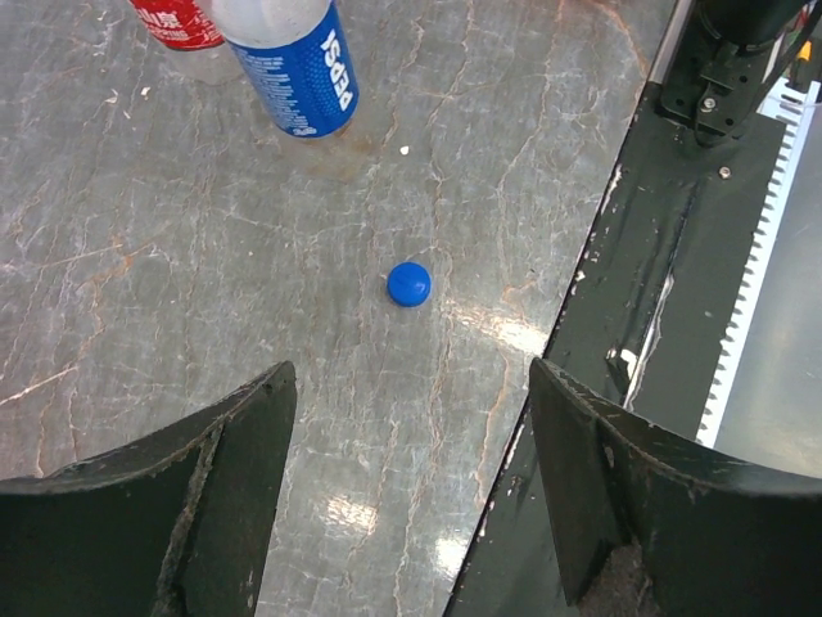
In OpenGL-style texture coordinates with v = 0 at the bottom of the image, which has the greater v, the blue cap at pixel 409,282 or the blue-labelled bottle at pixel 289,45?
The blue-labelled bottle

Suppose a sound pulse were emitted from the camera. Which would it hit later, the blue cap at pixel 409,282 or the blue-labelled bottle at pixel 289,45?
The blue cap

